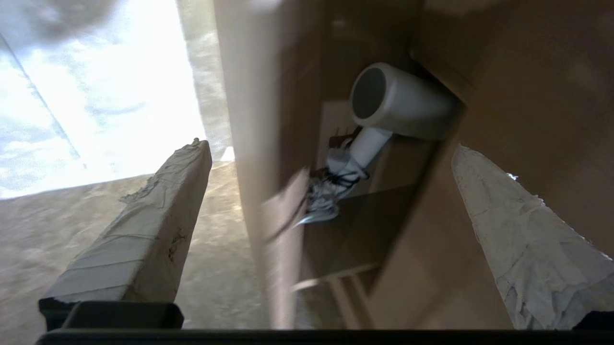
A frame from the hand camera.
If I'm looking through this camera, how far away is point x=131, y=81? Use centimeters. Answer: 57.4 centimetres
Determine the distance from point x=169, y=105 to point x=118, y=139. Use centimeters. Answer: 13.6 centimetres
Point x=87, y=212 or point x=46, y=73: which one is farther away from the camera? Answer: point x=87, y=212
